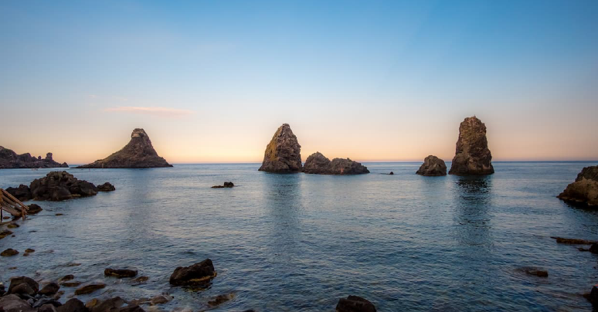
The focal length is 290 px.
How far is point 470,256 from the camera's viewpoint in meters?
23.5

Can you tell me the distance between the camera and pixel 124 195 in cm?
6970

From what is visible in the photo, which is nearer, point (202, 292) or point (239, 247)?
point (202, 292)

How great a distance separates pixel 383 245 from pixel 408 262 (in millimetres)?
4353

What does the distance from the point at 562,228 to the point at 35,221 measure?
2537 inches

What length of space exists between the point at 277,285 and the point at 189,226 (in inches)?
823

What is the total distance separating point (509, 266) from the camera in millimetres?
21288

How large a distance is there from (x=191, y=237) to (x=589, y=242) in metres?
37.3

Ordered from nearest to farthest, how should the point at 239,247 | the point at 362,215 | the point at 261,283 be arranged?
1. the point at 261,283
2. the point at 239,247
3. the point at 362,215

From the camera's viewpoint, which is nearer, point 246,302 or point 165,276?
point 246,302

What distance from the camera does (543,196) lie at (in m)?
61.4

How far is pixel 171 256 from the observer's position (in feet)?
77.8

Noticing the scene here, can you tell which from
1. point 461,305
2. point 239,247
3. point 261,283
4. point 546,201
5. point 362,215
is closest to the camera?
point 461,305

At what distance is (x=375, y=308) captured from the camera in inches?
589

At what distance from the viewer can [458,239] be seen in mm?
28946

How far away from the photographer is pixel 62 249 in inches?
1010

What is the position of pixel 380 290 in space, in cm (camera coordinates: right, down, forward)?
(473, 787, 1713)

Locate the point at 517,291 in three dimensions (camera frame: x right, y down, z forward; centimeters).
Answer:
(1257, 784, 1702)

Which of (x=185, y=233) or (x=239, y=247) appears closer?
(x=239, y=247)

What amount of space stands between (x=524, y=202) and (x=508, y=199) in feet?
14.3

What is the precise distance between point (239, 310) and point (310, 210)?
33.5 metres

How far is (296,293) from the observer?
16916mm

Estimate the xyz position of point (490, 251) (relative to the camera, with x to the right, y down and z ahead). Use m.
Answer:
(16.18, 8.08, 24.92)
